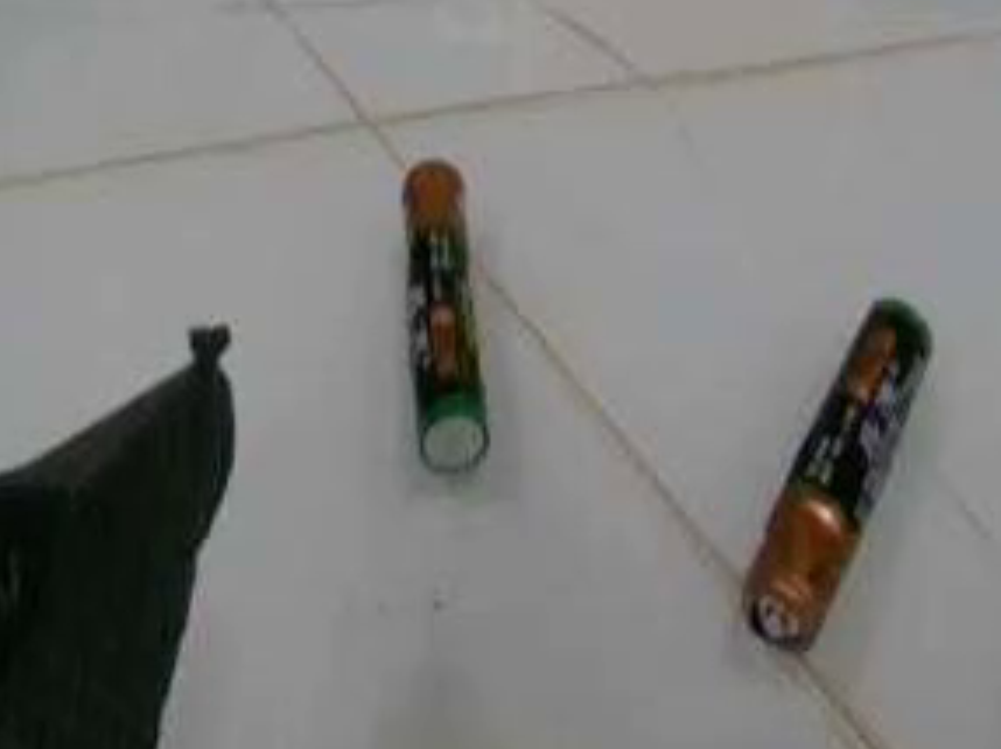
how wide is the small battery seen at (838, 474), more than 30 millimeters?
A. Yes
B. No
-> B. No
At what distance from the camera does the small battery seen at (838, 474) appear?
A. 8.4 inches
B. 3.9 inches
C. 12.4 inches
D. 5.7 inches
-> D. 5.7 inches
